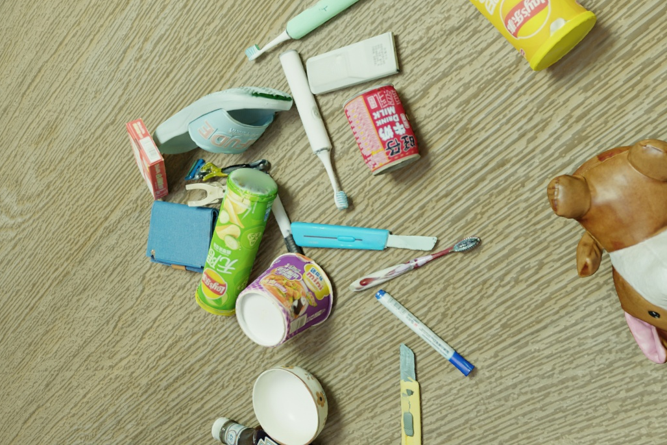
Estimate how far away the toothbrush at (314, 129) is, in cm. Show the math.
Edges: (287, 50), (344, 209)
Actual size across the line of sight ≈ 22.3 cm
Size in pixels = √((344 - 287)² + (209 - 50)²) = 169 px
Focal length ≈ 600 px
Distance from the camera = focal length · actual size / size in pixels = 600 · 22.3 / 169 = 79.2 cm
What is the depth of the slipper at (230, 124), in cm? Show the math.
Edges: (153, 138), (292, 99)
Actual size across the line of sight ≈ 20.3 cm
Size in pixels = √((292 - 153)² + (138 - 99)²) = 144 px
Distance from the camera = focal length · actual size / size in pixels = 600 · 20.3 / 144 = 84.6 cm
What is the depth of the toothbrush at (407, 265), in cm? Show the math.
Edges: (349, 288), (479, 239)
Actual size across the line of sight ≈ 17.3 cm
Size in pixels = √((479 - 349)² + (288 - 239)²) = 139 px
Distance from the camera = focal length · actual size / size in pixels = 600 · 17.3 / 139 = 74.7 cm
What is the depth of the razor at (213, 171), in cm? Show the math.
Edges: (189, 170), (269, 169)
Actual size across the line of sight ≈ 11.9 cm
Size in pixels = √((269 - 189)² + (170 - 169)²) = 80 px
Distance from the camera = focal length · actual size / size in pixels = 600 · 11.9 / 80 = 89.2 cm
